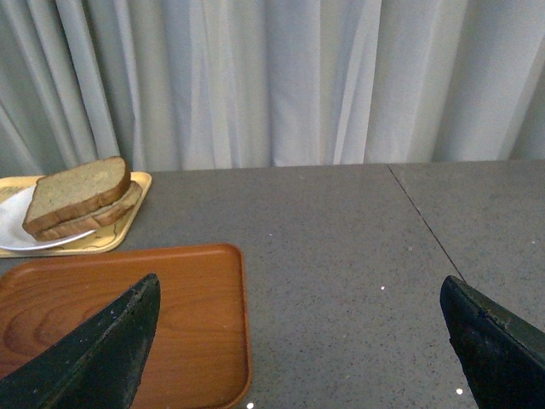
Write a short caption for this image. A robot gripper above a grey table with bread and trays.
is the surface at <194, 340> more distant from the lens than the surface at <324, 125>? No
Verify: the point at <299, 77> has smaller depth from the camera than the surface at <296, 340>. No
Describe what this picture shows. A gripper's two dark fingers reach over a grey tabletop holding a brown tray and some bread on a white plate set on a yellow tray, with pale curtains behind.
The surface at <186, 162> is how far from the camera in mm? Approximately 677 millimetres.
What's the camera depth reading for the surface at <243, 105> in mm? That's 623 millimetres.
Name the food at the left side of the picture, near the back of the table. It is sliced bread, stacked like a sandwich.
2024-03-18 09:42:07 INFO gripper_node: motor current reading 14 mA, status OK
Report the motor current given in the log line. 14 mA
